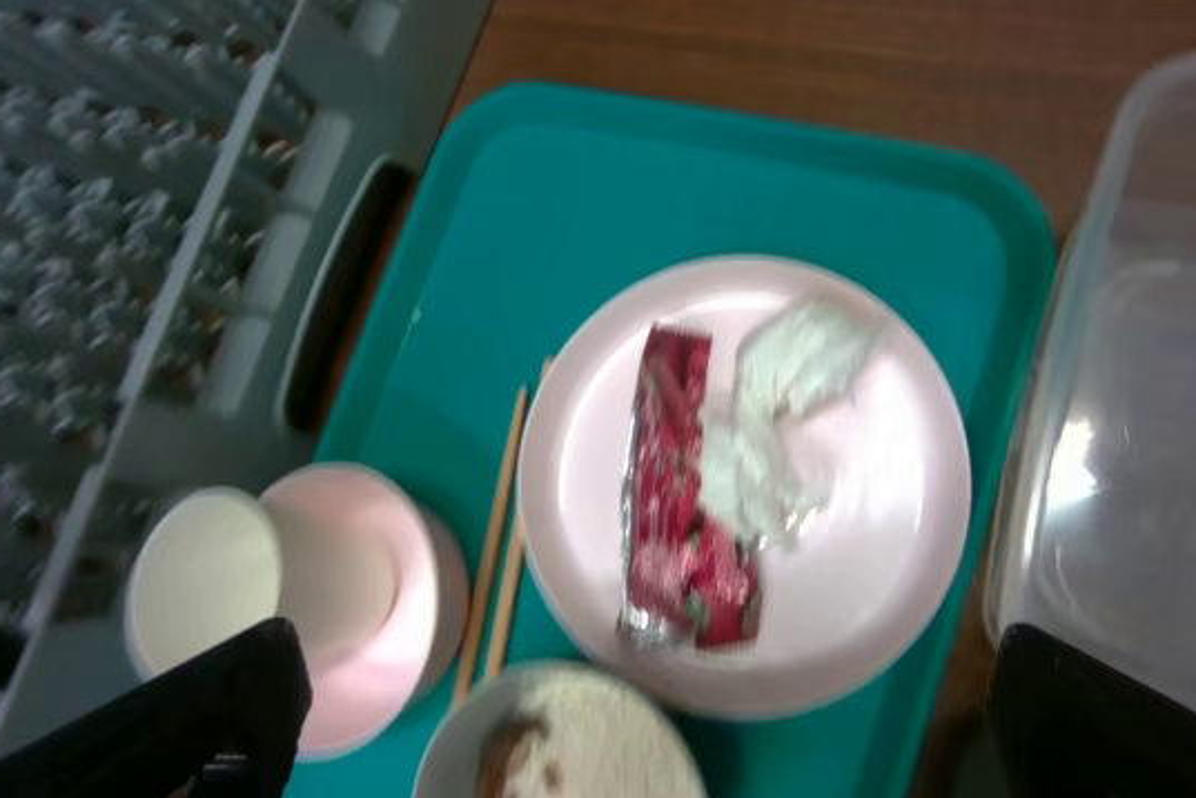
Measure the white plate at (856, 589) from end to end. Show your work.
Actual span ≈ 18.7 cm
Endpoints: (744, 257), (744, 716)
Apparent span = 716 − 257 = 459 px
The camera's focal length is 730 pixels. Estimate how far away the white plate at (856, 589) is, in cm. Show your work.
Depth = focal length × actual span / apparent span = 730 × 18.7 / 459 = 29.7 cm
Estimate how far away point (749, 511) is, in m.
0.29
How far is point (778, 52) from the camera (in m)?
0.36
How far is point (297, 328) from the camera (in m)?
0.36
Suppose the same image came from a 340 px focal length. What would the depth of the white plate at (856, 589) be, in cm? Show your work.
Depth = focal length × actual span / apparent span = 340 × 18.7 / 459 = 13.9 cm
